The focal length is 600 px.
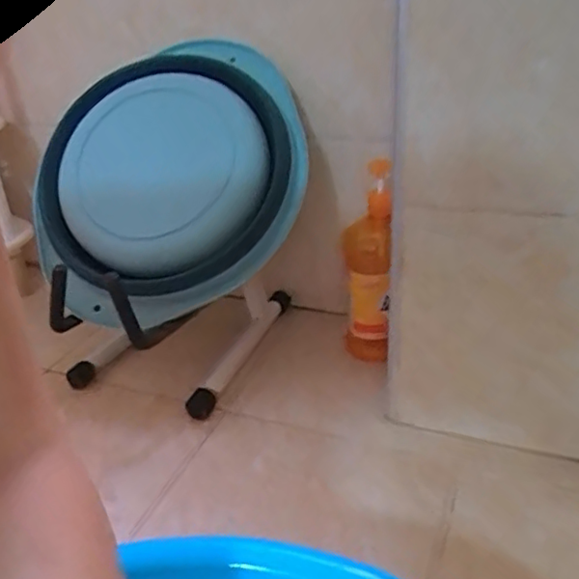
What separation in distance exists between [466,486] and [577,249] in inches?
10.83

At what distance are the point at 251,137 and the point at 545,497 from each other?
523 millimetres

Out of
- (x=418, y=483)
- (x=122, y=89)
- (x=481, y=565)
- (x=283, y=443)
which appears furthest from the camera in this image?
(x=122, y=89)

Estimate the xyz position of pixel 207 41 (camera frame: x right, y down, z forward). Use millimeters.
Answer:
(-114, -346, 842)

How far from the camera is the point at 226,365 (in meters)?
0.89

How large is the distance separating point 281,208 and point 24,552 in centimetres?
52.5

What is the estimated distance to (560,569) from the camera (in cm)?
55.3

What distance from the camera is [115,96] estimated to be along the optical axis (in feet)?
2.67

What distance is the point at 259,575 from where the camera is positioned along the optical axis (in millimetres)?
393

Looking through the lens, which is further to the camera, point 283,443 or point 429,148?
point 283,443

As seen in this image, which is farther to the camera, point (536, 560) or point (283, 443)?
point (283, 443)

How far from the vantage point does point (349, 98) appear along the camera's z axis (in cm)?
78.7

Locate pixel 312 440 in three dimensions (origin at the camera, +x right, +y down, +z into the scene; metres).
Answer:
(0.027, 0.183, 0.728)

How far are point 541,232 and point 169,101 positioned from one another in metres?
0.49

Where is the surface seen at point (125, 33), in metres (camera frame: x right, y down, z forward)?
(-0.242, -0.379, 0.891)

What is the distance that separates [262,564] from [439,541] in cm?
26.3

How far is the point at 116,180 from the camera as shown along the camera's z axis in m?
0.78

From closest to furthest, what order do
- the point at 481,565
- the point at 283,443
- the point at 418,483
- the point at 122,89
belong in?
the point at 481,565
the point at 418,483
the point at 283,443
the point at 122,89

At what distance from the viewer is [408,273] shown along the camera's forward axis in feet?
2.09

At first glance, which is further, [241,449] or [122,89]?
[122,89]

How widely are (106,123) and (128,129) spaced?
1.34 inches

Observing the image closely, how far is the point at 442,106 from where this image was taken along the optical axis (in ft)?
1.88

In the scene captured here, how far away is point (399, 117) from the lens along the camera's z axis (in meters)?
0.60
